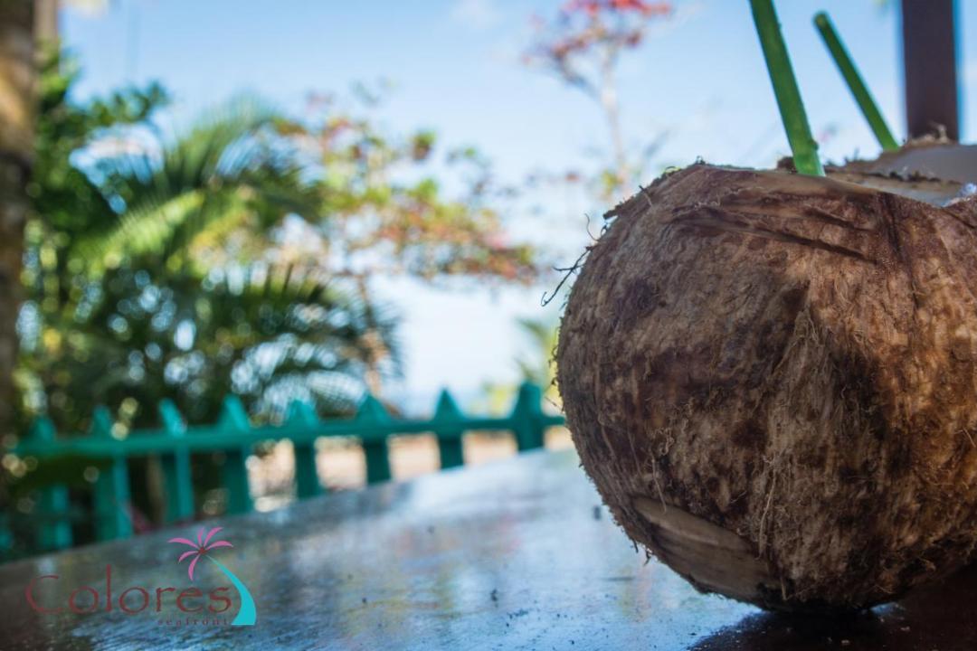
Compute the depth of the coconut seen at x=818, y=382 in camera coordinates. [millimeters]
410 mm
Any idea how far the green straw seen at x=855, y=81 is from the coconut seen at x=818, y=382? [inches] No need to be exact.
5 in
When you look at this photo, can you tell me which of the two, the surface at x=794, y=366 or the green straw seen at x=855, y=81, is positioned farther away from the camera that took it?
the green straw seen at x=855, y=81
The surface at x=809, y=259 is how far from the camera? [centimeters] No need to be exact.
41 cm
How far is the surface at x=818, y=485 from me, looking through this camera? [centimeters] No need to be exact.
41 cm
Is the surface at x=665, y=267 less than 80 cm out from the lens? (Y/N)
Y
